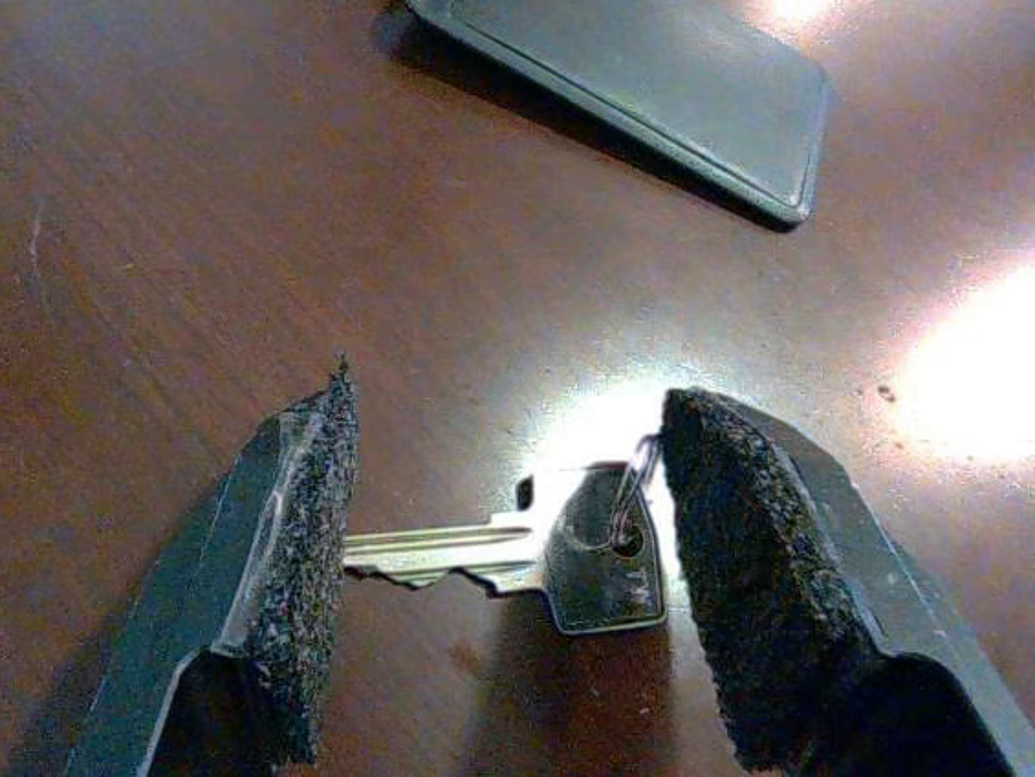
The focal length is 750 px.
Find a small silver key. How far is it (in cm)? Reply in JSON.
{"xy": [552, 547], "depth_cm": 11.6}
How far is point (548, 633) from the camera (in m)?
0.11
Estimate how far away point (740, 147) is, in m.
0.17
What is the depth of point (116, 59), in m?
0.15
